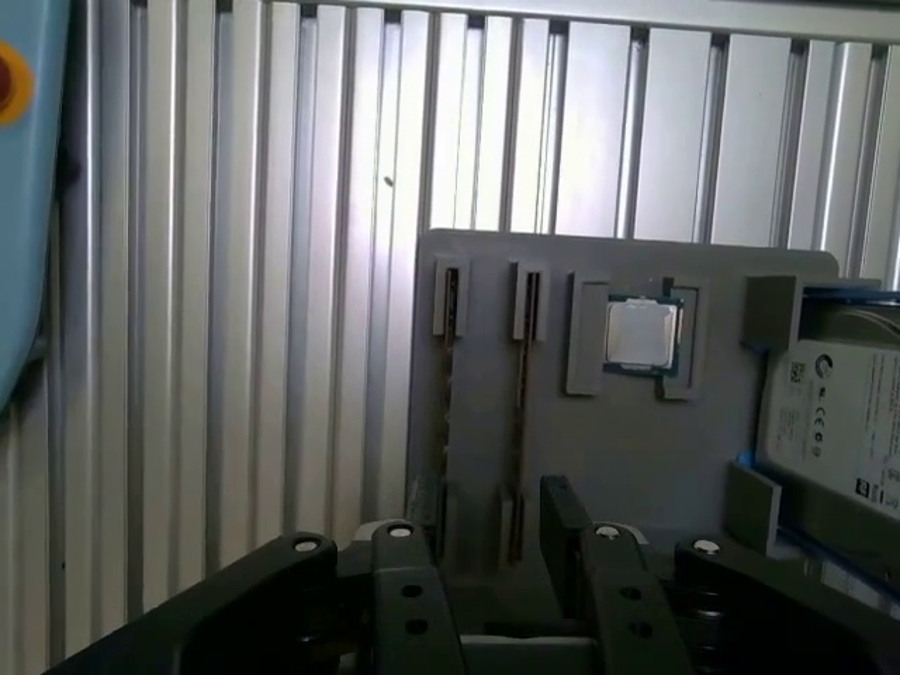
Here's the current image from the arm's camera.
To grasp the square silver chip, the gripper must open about 3.2 cm.
